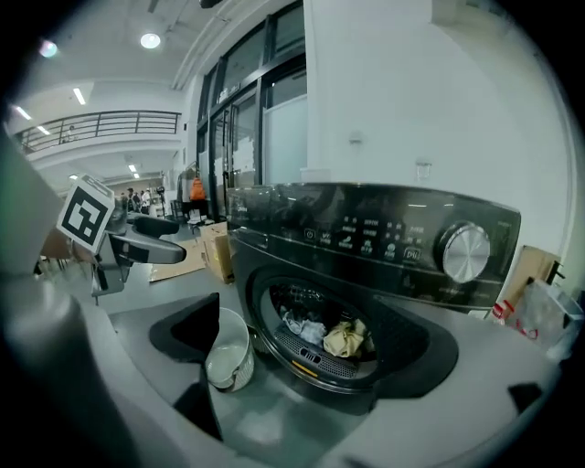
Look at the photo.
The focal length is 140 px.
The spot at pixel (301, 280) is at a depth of 24.5 centimetres.
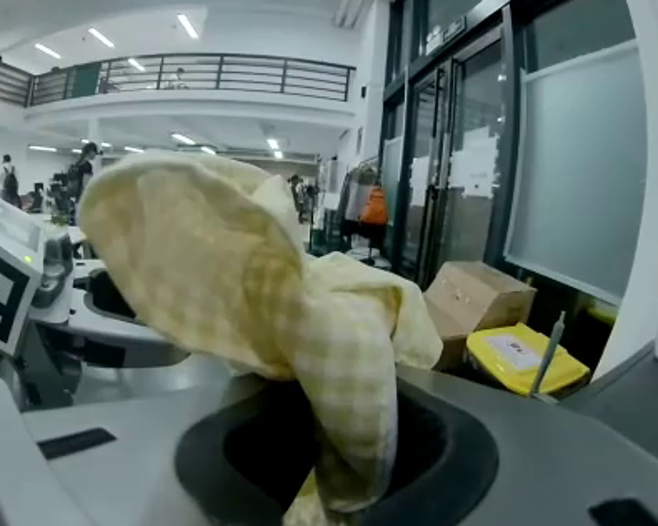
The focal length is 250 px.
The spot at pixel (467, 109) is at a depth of 164.2 centimetres.
